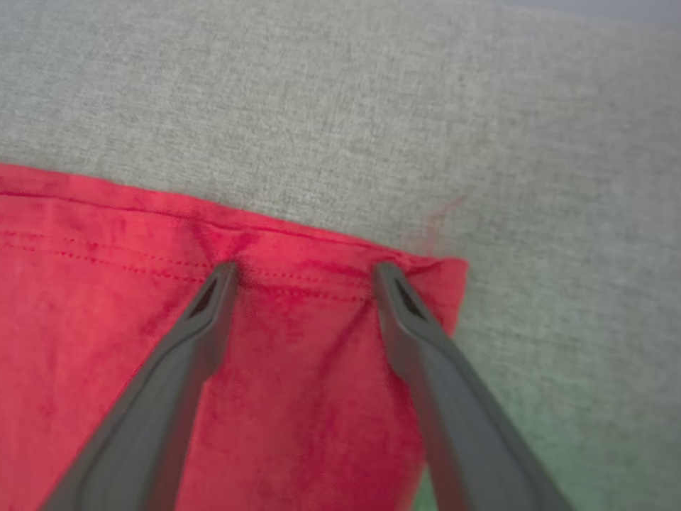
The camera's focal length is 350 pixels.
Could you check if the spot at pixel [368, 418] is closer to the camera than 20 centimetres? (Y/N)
Y
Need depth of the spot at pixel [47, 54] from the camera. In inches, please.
4.2 inches
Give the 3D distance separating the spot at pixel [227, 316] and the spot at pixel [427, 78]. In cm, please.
8.9 centimetres
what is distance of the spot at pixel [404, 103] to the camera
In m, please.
0.104 metres
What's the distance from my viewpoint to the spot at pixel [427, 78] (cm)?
10.4 centimetres
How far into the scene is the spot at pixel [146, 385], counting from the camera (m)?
0.062 metres
